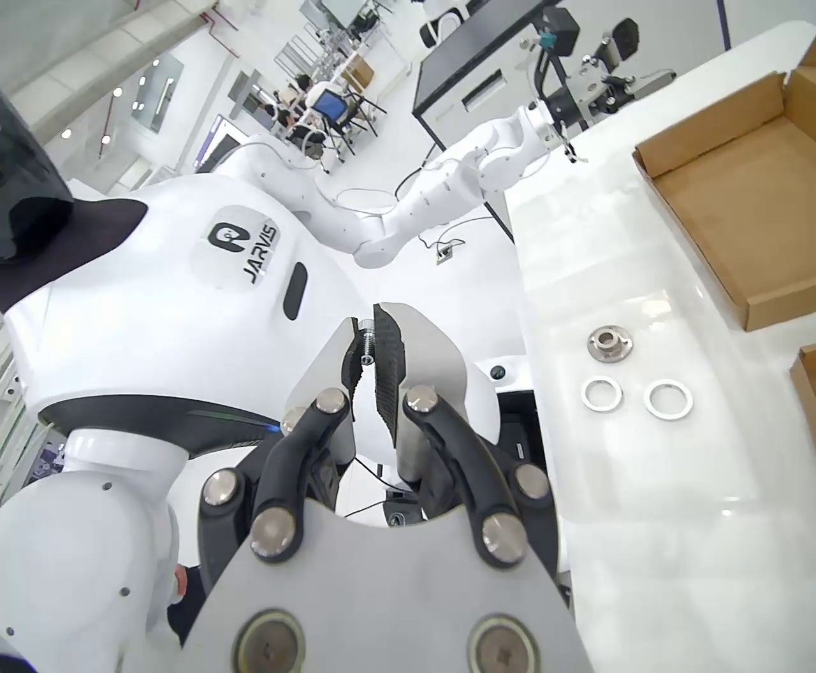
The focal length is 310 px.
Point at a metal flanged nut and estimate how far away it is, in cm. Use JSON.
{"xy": [611, 344], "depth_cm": 40.4}
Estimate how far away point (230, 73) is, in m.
4.924
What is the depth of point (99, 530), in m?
0.201
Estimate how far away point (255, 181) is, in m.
0.414
